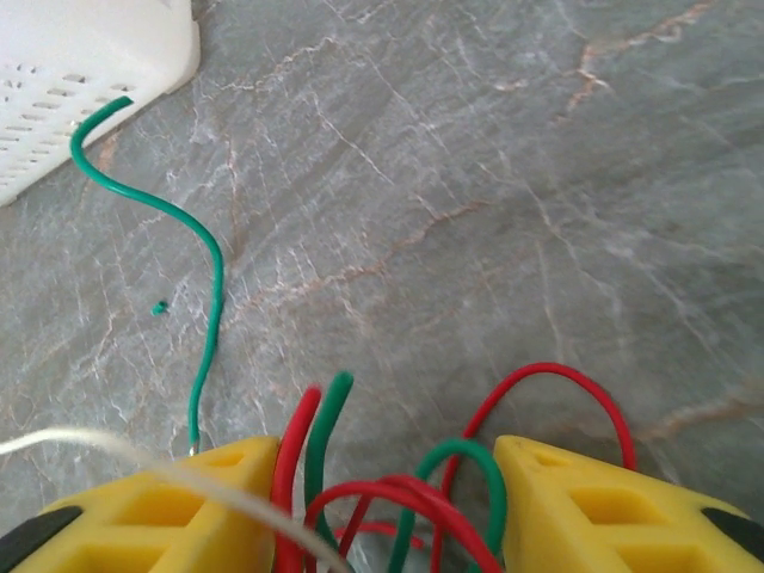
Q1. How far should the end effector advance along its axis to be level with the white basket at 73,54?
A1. Roughly 7.4 cm

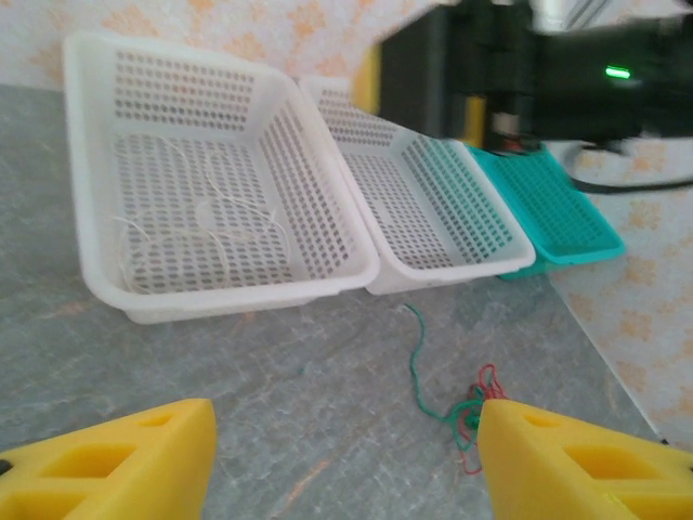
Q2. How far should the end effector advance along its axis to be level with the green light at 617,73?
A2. Roughly 14.6 cm

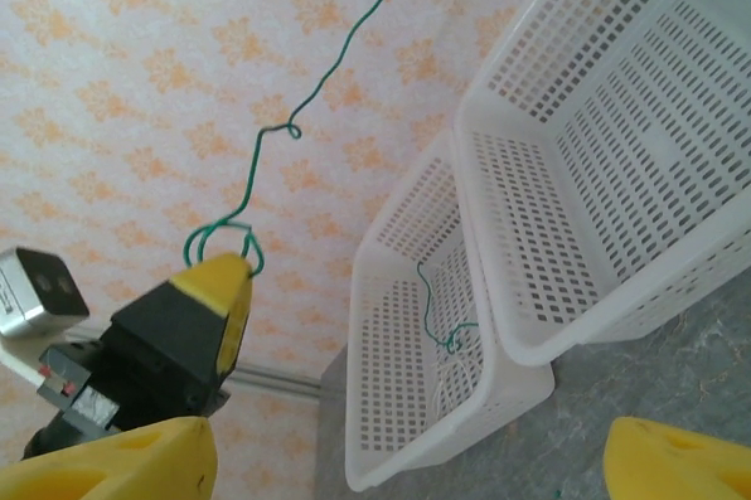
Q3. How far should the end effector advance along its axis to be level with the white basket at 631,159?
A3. Roughly 35.6 cm

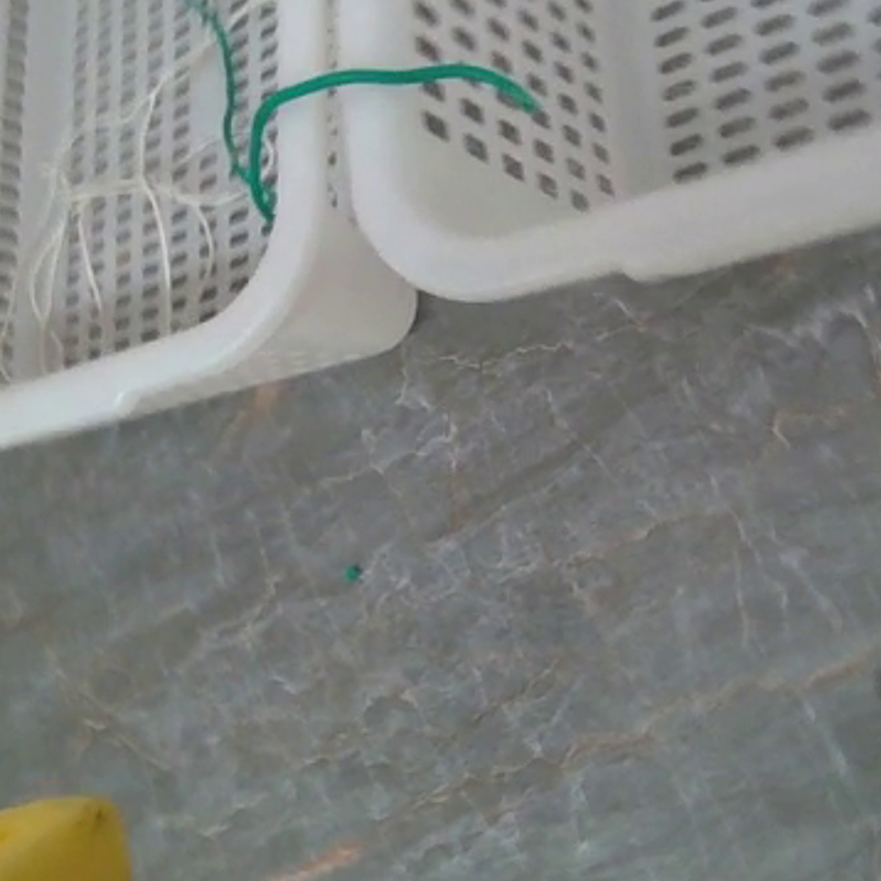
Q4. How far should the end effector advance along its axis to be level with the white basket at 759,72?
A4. Roughly 24.1 cm

